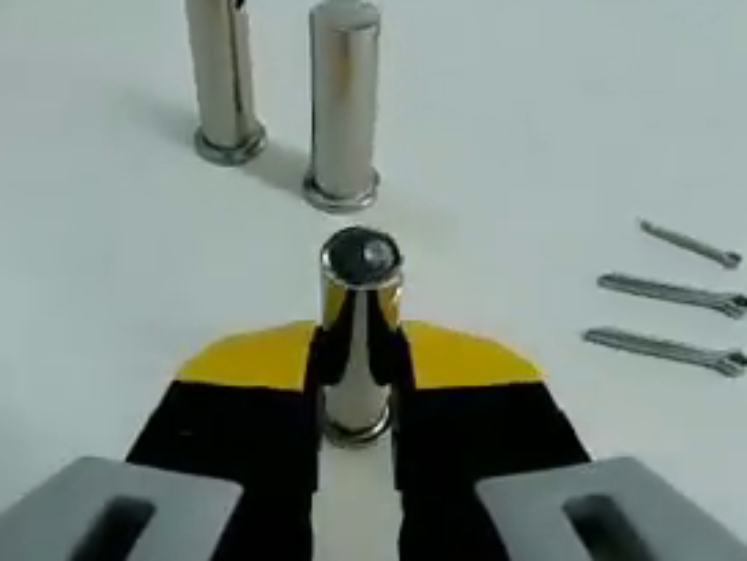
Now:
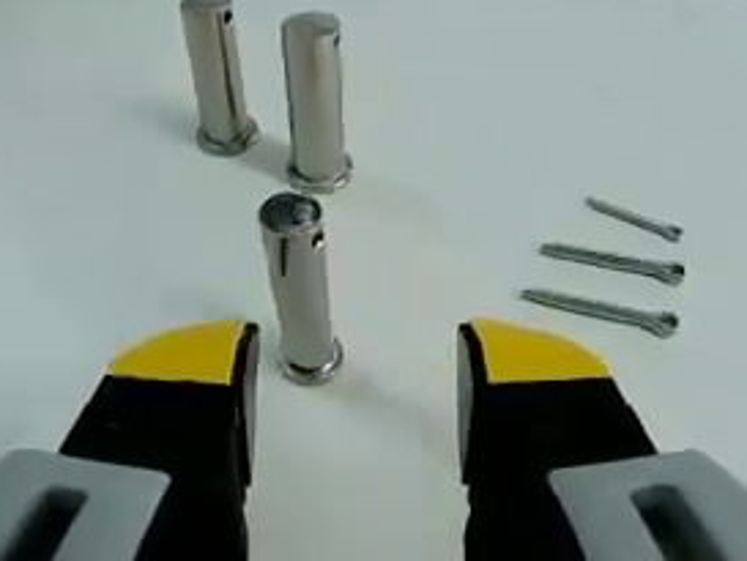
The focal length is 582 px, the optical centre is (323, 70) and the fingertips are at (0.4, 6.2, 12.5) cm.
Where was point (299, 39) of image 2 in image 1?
[329, 32]
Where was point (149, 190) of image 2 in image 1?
[142, 201]
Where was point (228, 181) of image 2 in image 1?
[234, 194]
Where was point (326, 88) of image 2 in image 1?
[360, 91]
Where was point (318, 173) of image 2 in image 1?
[342, 190]
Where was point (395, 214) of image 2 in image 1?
[432, 239]
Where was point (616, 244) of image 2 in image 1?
[678, 274]
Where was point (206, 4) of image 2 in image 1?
out of view
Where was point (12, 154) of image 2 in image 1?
out of view
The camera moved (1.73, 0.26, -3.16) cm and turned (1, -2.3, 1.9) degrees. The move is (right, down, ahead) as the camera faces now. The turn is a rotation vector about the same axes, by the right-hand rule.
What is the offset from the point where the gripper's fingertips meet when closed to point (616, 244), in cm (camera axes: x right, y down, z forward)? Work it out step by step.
In image 1: (678, 274)
Lens distortion: too large to triangulate
Estimated depth ≈ 17.8 cm
Right of the camera ≈ 10.2 cm
Down from the camera ≈ 6.1 cm
From the fingertips = (right, down, depth) - fingertips = (10.2, 6.1, 17.8) - (0.4, 6.2, 12.5) = (9.8, -0.1, 5.3) cm
Between the fingers? no
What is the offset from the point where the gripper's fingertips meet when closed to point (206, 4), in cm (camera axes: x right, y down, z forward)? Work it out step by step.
In image 1: out of view, so can't triangulate
Estimated depth ≈ 20.8 cm
Right of the camera = (x - centre x) × depth / focal length = (206 - 323) × 20.8 / 582 = -4.2 cm
Down from the camera = (y - centre y) × depth / focal length = (4 - 70) × 20.8 / 582 = -2.4 cm
From the fingertips = (right, down, depth) - fingertips = (-4.2, -2.4, 20.8) - (0.4, 6.2, 12.5) = (-4.6, -8.6, 8.3) cm
Between the fingers? no
